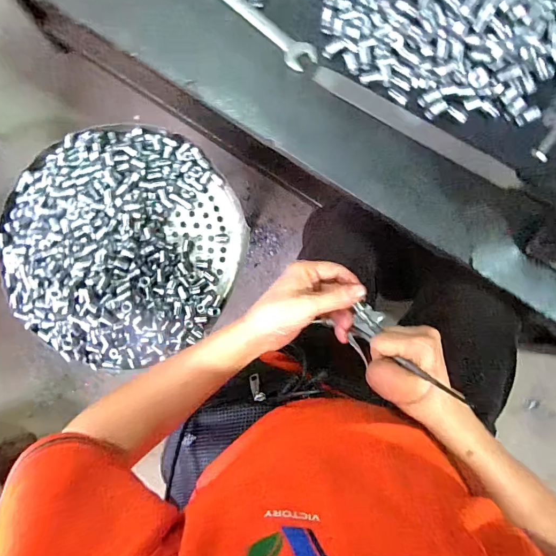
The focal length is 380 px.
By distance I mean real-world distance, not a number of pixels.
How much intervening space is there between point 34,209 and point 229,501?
1.780 ft

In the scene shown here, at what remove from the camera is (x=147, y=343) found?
593 millimetres

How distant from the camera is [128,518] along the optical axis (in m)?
0.241

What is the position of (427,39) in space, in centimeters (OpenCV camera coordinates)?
(16.7, -26.6, 41.5)

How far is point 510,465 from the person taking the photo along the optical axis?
1.198ft

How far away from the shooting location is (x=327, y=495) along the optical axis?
24.6cm

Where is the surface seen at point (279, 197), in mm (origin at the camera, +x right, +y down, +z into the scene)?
(3, -223, 1041)

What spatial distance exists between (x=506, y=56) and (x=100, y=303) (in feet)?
1.987

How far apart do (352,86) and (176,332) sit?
41.9 centimetres

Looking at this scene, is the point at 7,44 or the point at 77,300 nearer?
the point at 77,300

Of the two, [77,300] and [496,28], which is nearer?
[496,28]

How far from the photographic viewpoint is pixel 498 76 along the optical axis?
0.412 m

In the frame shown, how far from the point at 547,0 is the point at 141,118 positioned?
96.4 centimetres

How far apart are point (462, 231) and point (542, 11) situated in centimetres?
25.5

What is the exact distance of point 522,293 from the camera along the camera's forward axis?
16.40 inches

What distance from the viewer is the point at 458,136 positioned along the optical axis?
428 mm

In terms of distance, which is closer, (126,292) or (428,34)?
(428,34)

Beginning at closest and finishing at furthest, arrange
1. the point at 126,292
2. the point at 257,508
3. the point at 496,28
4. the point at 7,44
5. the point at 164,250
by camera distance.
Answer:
the point at 257,508 < the point at 496,28 < the point at 126,292 < the point at 164,250 < the point at 7,44

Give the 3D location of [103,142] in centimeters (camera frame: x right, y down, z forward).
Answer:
(-28.1, -21.9, 61.5)

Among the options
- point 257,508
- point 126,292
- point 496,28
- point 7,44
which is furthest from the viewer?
point 7,44

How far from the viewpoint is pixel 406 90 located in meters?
0.423

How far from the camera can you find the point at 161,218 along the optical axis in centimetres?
63.9

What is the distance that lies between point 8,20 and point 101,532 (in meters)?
1.293
